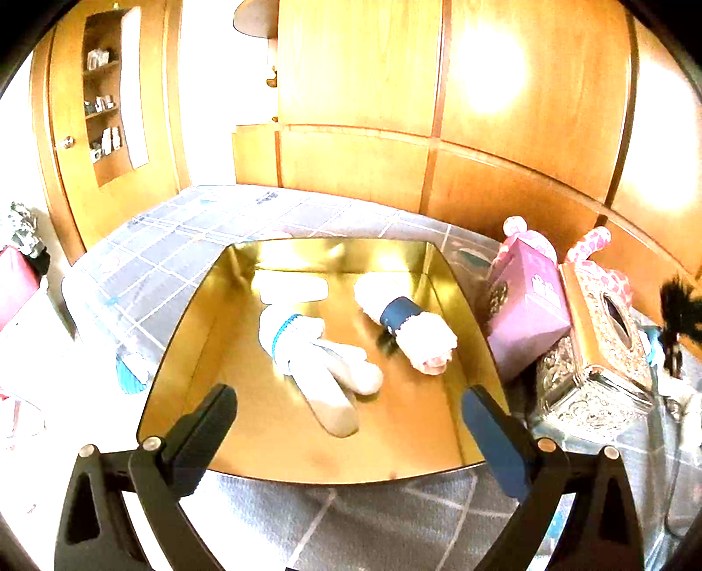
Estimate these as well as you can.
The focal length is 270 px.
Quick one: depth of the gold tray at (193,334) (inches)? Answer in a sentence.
The gold tray at (193,334) is at a depth of 9.3 inches.
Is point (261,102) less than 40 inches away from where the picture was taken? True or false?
True.
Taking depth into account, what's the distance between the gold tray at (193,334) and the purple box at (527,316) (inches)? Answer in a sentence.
The direct distance between the gold tray at (193,334) and the purple box at (527,316) works out to 12.1 inches.
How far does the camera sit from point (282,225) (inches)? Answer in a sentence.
The depth at point (282,225) is 18.1 inches.
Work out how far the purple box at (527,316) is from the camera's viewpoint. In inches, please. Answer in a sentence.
The camera is separated from the purple box at (527,316) by 7.4 inches.
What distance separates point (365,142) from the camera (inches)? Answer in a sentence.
Relative to the camera, point (365,142) sits at a depth of 19.3 inches.
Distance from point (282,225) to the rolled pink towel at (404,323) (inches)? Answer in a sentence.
Measured point to point, the rolled pink towel at (404,323) and point (282,225) are 12.6 inches apart.
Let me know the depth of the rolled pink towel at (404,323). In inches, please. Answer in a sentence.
Judging by eye, the rolled pink towel at (404,323) is 9.4 inches from the camera.
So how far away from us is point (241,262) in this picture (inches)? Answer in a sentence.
Point (241,262) has a depth from the camera of 13.3 inches.
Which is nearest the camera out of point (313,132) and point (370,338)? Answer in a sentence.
Of point (313,132) and point (370,338), the camera is closer to point (370,338).
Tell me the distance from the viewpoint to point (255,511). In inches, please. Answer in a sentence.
The camera is separated from point (255,511) by 5.8 inches.
